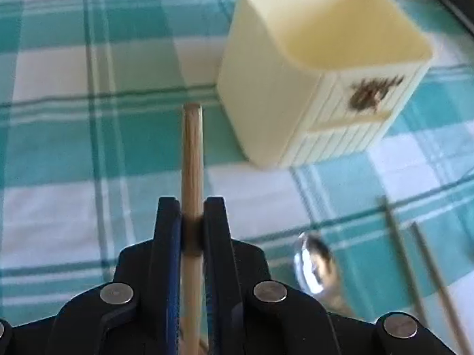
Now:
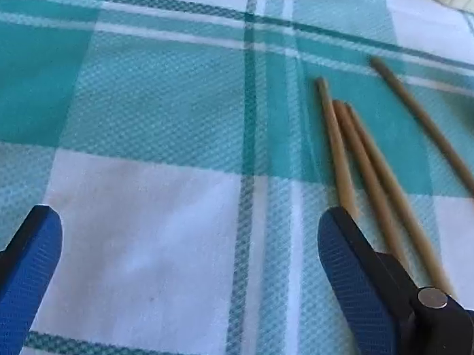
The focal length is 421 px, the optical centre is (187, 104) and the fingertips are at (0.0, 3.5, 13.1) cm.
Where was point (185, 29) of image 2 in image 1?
[63, 288]
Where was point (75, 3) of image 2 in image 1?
out of view
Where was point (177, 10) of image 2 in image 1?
[53, 273]
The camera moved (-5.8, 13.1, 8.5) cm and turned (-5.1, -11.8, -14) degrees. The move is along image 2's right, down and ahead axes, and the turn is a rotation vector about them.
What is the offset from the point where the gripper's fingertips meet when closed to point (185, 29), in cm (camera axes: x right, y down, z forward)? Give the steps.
Match in image 1: (63, 288)
Lens distortion: too large to triangulate
Depth by eye ≈ 21.9 cm
Right of the camera = (x - centre x) · depth / focal length = (185 - 187) · 21.9 / 421 = -0.1 cm
Down from the camera = (y - centre y) · depth / focal length = (29 - 104) · 21.9 / 421 = -3.9 cm
Offset = (right, down, depth) - fingertips = (-0.1, -3.9, 21.9) - (0.0, 3.5, 13.1) = (-0.1, -7.4, 8.8) cm
Between the fingers? no
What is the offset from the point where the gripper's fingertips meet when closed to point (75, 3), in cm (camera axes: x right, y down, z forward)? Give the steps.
Match in image 1: out of view, so can't triangulate
Depth by eye ≈ 22.1 cm
Right of the camera ≈ -6.1 cm
Down from the camera ≈ -5.5 cm
Offset = (right, down, depth) - fingertips = (-6.1, -5.5, 22.1) - (0.0, 3.5, 13.1) = (-6.1, -9.0, 9.0) cm
Between the fingers? no
